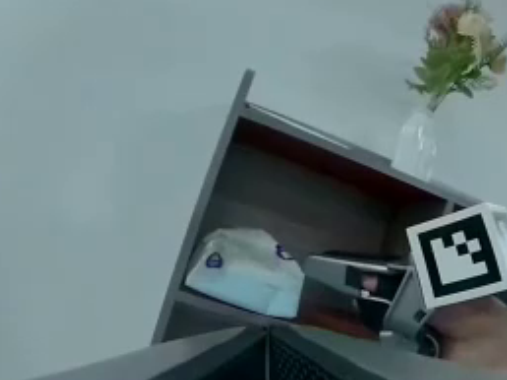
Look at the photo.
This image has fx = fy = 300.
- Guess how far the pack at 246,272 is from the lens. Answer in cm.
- about 31.8 cm
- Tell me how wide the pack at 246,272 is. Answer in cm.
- about 8.9 cm
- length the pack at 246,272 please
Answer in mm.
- about 126 mm
